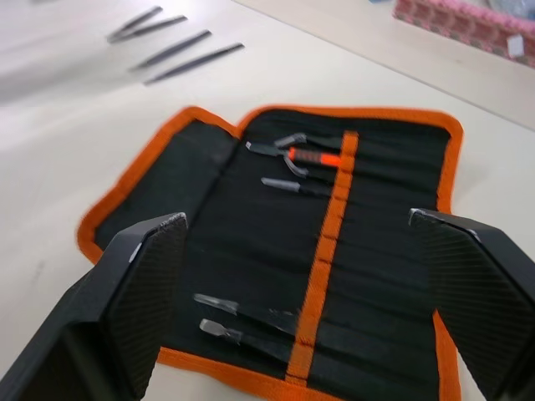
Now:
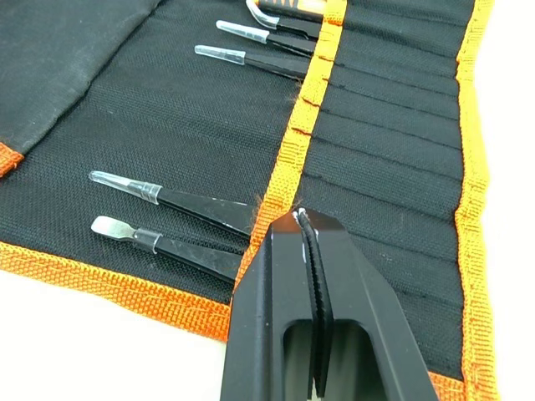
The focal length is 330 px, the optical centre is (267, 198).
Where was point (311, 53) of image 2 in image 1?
[329, 196]
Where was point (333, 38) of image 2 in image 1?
[345, 184]
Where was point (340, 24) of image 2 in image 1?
[350, 173]
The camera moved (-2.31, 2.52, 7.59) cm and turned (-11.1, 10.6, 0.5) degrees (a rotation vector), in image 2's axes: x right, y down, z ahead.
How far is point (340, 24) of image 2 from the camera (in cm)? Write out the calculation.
In image 1: (350, 173)
Lens distortion: small
Without the rotation = (350, 173) rotated by (11.1, -10.6, -0.5) degrees = (288, 108)
Disparity in y = 108 − 24 = 84 px
Pixels from centre = 108 − 198 = -90 px
Depth = (focal length × move down − pixels from centre × move ahead) / disparity = (330 × 2.52 − (-90) × 7.59) / 84 = (831.6 − (-683.1)) / 84 = 1514.7 / 84 = 18.0 cm
